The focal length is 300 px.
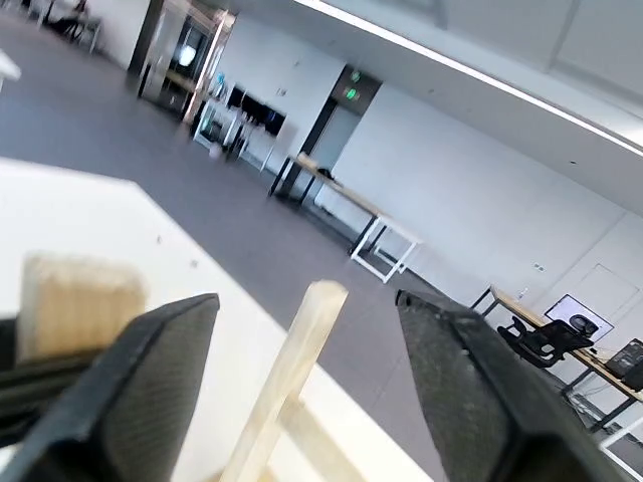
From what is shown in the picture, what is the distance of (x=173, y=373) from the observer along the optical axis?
0.237 ft

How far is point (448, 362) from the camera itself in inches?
2.69

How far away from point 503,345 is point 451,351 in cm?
1.1

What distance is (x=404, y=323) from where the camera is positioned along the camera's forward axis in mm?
95

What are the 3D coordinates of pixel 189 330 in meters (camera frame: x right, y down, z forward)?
(-0.035, 0.019, 0.081)

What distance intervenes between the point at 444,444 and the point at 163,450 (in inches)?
2.49

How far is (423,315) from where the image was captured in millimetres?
80

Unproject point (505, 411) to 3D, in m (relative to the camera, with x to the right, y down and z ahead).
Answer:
(0.034, 0.027, 0.055)

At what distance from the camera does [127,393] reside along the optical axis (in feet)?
0.184

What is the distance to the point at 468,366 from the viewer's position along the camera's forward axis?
0.063 meters

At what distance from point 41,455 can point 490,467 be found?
0.076 m

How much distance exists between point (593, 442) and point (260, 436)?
0.654ft

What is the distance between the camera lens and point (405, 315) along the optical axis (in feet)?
0.309

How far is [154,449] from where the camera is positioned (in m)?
0.064

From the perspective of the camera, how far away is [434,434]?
7.5 cm

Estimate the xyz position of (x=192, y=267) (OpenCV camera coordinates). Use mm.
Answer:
(-218, 12, 523)
